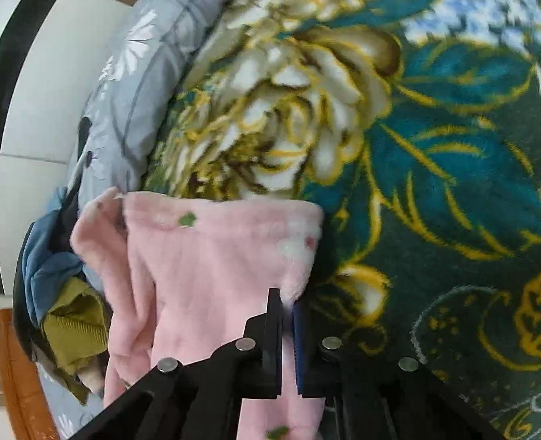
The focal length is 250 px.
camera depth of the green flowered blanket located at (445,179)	0.10 m
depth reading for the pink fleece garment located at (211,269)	0.16 m
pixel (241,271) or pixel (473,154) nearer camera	Pixel (473,154)
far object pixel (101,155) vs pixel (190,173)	Pixel (101,155)
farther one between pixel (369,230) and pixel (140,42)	Pixel (140,42)
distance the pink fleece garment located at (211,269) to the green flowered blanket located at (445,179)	0.15 m
